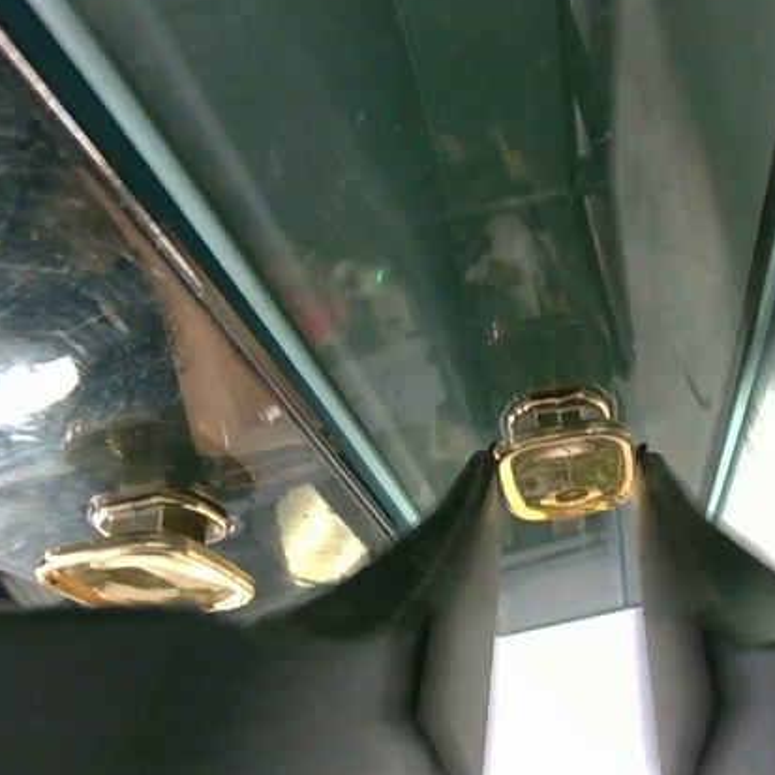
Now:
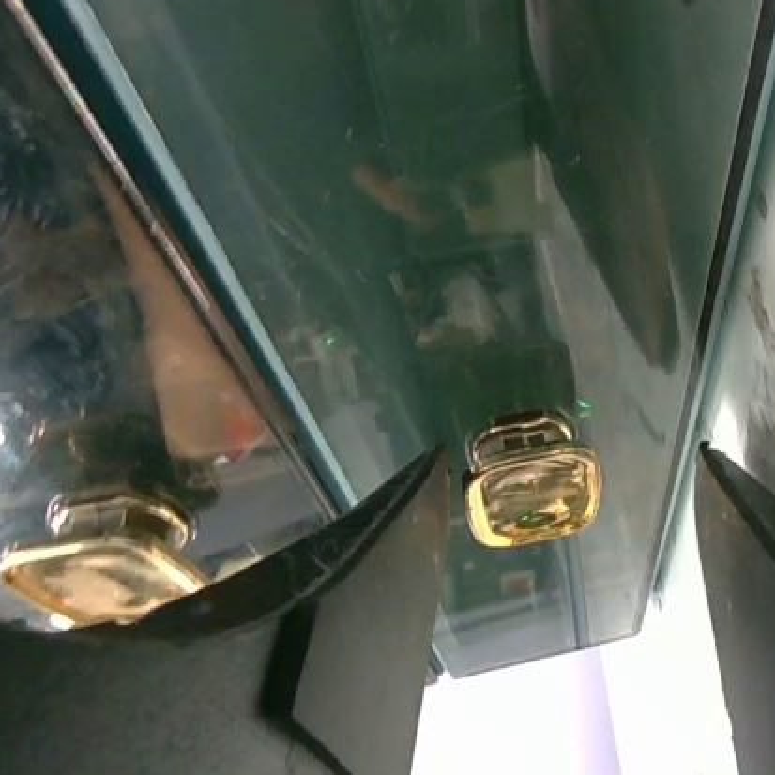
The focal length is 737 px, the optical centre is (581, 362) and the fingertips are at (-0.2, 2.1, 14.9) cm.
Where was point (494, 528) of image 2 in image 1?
[528, 502]
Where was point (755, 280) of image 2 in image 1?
out of view
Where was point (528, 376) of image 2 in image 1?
[563, 352]
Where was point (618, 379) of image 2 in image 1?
[667, 339]
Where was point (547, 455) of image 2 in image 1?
[580, 433]
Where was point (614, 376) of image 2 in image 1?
[664, 334]
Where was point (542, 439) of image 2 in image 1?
[577, 415]
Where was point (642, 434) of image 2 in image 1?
[689, 395]
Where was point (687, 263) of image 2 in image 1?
[734, 230]
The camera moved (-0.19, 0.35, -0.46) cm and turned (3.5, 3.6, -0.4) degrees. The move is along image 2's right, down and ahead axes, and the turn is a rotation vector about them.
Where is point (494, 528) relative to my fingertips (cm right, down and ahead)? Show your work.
Same point in image 1: (528, 502)
Lens distortion: small
Without the rotation = (528, 502) rotated by (-3.5, -3.6, 0.4) degrees = (479, 550)
Disparity in y = 550 - 528 = 22 px
Pixels from centre = 550 - 362 = 188 px
Depth = (focal length × move down - pixels from centre × move ahead) / disparity = (737 × 0.35 - 188 × (-0.46)) / 22 = (257.95 - (-86.48)) / 22 = 344.43 / 22 = 15.7 cm
Right of the camera = (x - centre x) × depth / focal length = (494 - 581) × 15.7 / 737 = -1.9 cm
Down from the camera = (y - centre y) × depth / focal length = (528 - 362) × 15.7 / 737 = 3.5 cm
From the fingertips = (right, down, depth) - fingertips = (-1.9, 3.5, 15.7) - (-0.2, 2.1, 14.9) = (-1.7, 1.4, 0.8) cm
Between the fingers? maybe
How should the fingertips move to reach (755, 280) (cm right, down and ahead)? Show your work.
Same point in image 1: out of view, so can't triangulate
Estimated depth ≈ 12.9 cm
Right of the camera = (x - centre x) × depth / focal length = (755 - 581) × 12.9 / 737 = 3.0 cm
Down from the camera = (y - centre y) × depth / focal length = (280 - 362) × 12.9 / 737 = -1.4 cm
From the fingertips = (right, down, depth) - fingertips = (3.0, -1.4, 12.9) - (-0.2, 2.1, 14.9) = (3.2, -3.5, -2.0) cm
Between the fingers? no
